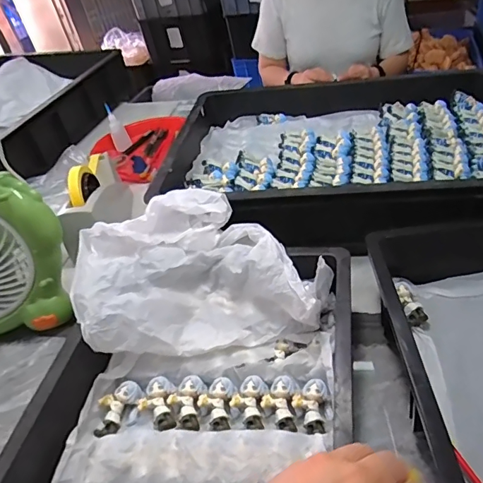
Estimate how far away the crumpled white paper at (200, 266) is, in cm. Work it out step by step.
Edges: (73, 273), (332, 273)
Real size ≈ 33.2 cm
Size in the image = 332 − 73 = 259 px
Focal length ≈ 450 px
Distance = focal length × real size ÷ size in the image = 450 × 33.2 ÷ 259 = 57.7 cm
